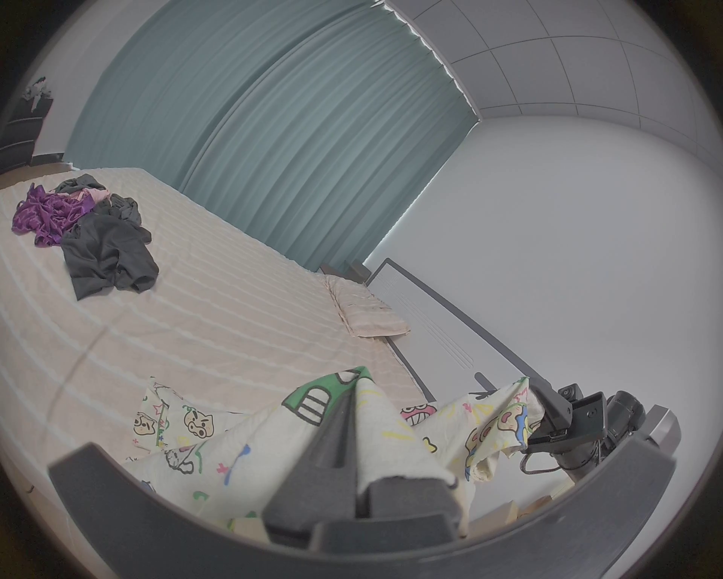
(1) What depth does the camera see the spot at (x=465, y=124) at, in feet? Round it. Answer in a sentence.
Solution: The camera is 5 ft from the spot at (x=465, y=124).
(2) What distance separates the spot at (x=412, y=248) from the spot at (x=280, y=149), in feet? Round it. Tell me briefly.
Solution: About 4 ft.
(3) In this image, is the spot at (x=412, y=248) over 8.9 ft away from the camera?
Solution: No.
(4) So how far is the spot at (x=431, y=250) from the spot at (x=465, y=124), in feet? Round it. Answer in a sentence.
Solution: The distance is about 6 ft.
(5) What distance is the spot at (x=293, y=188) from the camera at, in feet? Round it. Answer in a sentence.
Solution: The spot at (x=293, y=188) sits about 5 ft away.
